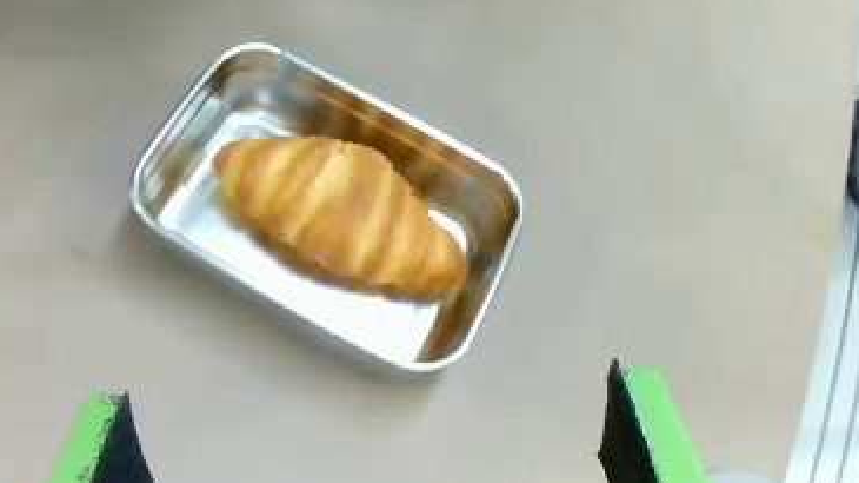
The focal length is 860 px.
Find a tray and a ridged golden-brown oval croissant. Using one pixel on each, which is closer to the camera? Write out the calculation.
Tray: at (255, 90), depth ~ 48.5 cm
Ridged golden-brown oval croissant: at (330, 199), depth ~ 43.7 cm
Depths: 43.7 < 48.5
Closer to the camera: ridged golden-brown oval croissant
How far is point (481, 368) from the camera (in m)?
0.455
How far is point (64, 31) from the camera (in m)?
0.506
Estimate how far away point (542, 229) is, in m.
0.508
